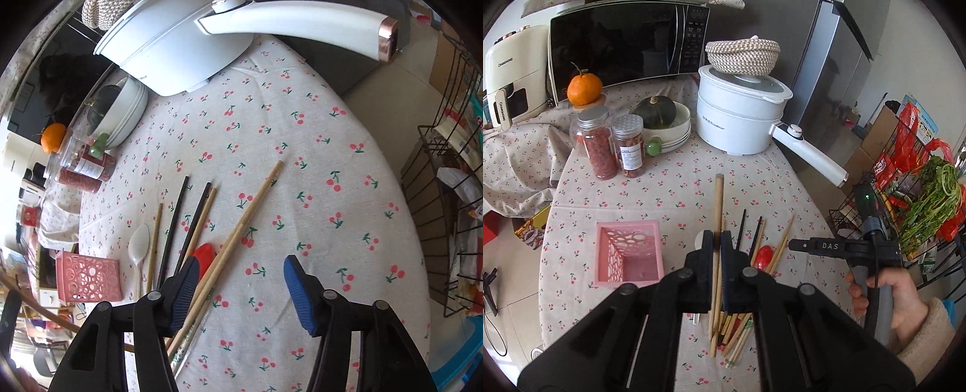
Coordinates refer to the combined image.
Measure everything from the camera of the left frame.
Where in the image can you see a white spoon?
(138, 241)

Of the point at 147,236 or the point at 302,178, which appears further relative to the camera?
the point at 147,236

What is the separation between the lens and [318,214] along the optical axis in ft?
0.45

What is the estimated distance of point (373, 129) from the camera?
38.8 centimetres

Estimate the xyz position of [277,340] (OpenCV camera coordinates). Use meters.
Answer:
(0.029, 0.106, 0.125)

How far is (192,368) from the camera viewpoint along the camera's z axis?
148mm

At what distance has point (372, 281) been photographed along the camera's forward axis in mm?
105

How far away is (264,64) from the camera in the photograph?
19.9 centimetres

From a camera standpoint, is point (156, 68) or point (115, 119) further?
point (115, 119)

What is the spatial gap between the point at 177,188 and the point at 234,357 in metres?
0.19

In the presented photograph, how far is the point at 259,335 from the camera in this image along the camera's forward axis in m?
0.13

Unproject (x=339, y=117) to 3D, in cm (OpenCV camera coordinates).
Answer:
(9.3, -9.0, 14.4)

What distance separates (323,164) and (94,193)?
0.45 m

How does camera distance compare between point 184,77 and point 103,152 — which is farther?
point 103,152

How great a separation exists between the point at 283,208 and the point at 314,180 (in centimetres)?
3.5

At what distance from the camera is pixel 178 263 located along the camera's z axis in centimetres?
18.0

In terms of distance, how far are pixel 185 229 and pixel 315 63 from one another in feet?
1.42

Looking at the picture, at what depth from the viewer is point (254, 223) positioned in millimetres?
159

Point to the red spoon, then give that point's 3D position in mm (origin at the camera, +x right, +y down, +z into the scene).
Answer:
[207, 252], at (-33, 37, 167)

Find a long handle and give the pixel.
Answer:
(302, 23)
